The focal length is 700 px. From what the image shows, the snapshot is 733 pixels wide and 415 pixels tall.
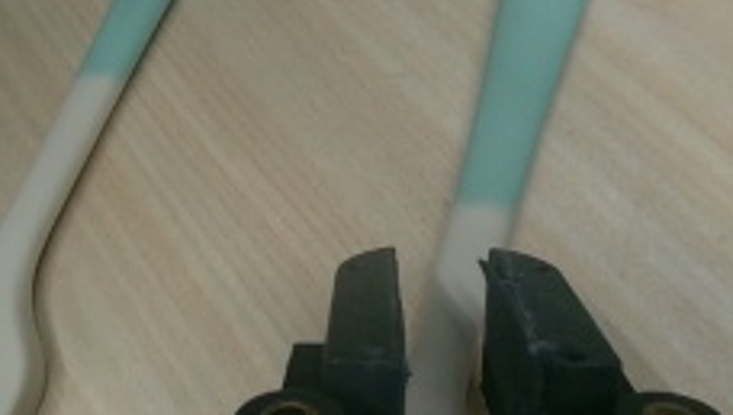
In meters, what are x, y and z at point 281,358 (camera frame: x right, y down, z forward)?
(-0.015, 0.026, 0.119)

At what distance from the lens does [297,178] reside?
0.430 ft

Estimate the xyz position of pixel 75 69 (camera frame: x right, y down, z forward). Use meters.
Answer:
(-0.059, -0.028, 0.145)

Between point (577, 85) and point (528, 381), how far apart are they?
0.251 ft

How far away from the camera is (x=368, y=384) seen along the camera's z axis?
0.234 feet

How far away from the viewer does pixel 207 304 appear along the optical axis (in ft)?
0.407

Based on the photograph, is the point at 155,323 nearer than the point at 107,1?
Yes

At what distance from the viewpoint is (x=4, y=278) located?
0.124 m

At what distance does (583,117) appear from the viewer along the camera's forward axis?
0.130m

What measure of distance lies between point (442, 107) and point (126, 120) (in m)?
0.061

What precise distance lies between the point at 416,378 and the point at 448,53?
6.9cm

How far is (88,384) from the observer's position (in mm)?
121

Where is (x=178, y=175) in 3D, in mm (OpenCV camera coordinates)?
(-35, -6, 134)

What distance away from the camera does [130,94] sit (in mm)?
141

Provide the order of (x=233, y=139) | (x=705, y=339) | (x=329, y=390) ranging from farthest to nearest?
(x=233, y=139) → (x=705, y=339) → (x=329, y=390)

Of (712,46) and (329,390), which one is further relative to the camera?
(712,46)

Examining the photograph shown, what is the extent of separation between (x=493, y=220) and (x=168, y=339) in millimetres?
60

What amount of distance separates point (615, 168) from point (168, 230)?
0.082 metres

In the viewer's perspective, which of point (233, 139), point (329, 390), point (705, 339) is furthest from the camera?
point (233, 139)

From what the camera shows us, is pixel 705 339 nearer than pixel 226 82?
Yes

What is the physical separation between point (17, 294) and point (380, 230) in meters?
0.065

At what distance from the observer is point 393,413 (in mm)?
71

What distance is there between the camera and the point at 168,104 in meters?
0.140
